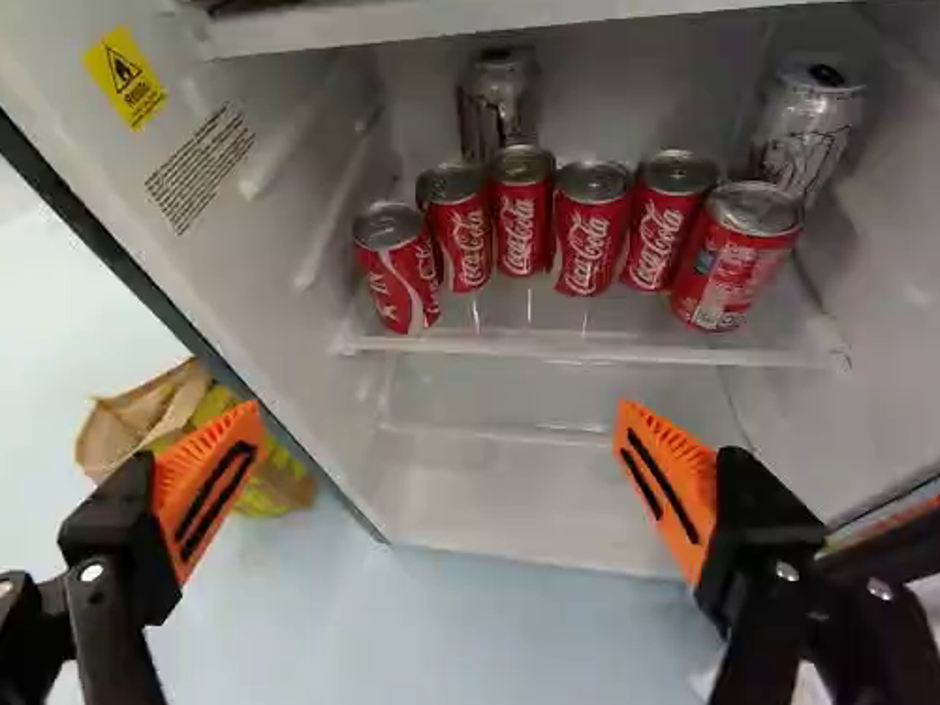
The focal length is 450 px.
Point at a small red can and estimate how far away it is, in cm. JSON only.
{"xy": [391, 243], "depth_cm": 31.5}
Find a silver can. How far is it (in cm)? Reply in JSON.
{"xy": [814, 98], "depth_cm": 27.4}
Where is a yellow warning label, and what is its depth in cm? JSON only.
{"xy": [117, 64], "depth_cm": 18.4}
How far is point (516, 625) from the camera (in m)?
0.567
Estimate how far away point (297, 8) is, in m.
0.205
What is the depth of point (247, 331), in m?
0.279
